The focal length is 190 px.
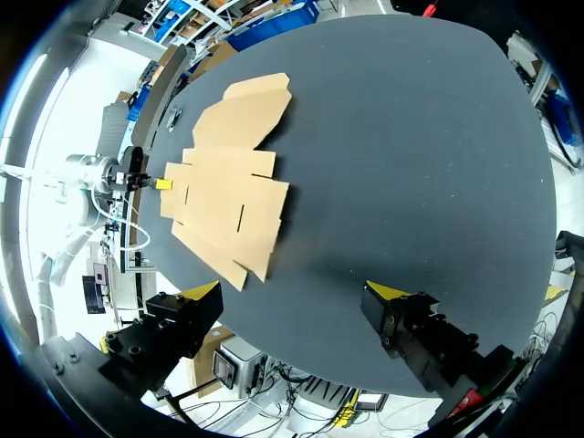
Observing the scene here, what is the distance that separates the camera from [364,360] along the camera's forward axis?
0.18m

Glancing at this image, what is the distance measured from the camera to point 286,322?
0.794 ft

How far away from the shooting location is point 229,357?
87.7 centimetres

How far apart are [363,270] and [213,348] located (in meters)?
1.32

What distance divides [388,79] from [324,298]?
12.53 inches

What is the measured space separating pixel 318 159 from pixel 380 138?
0.09 meters

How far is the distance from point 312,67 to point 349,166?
21.5 cm

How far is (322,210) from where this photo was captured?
0.772ft

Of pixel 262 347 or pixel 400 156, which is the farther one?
pixel 262 347

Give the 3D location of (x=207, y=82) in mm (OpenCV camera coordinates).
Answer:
(-285, -451, 467)

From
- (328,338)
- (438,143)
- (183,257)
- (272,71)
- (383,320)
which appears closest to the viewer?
(383,320)

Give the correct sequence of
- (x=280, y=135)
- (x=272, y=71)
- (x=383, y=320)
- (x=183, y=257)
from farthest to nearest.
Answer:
(x=183, y=257) → (x=272, y=71) → (x=280, y=135) → (x=383, y=320)

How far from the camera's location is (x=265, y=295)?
0.26 m

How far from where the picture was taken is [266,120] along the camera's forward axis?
28.7 centimetres

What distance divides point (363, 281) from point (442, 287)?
0.10 m

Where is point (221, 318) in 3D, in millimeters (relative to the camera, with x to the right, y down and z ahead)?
(-136, 183, 307)

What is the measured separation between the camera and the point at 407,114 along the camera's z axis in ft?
0.62

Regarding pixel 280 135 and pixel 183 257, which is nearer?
pixel 280 135

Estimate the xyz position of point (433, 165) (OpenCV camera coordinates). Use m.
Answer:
(0.160, -0.062, 0.171)

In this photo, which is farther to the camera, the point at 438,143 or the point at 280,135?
the point at 280,135

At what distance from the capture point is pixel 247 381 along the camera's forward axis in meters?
0.87

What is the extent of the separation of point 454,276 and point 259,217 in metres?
0.26

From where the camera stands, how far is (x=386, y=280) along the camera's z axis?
0.618ft
